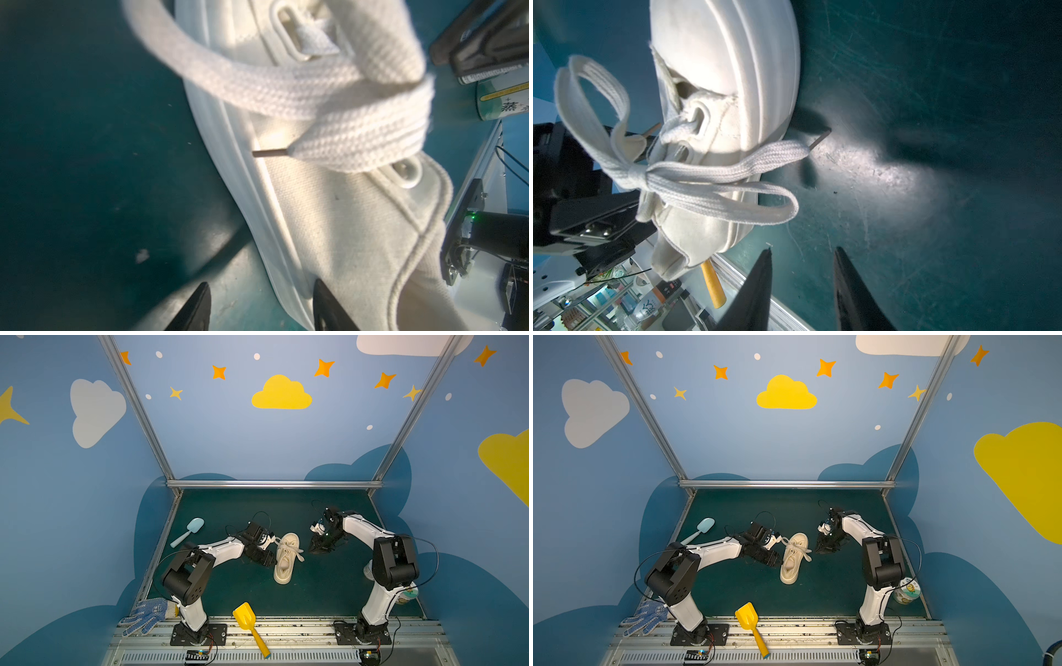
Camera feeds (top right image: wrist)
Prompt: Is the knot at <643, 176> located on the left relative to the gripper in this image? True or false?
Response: true

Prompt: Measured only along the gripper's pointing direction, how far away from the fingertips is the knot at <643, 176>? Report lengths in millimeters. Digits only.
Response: 29

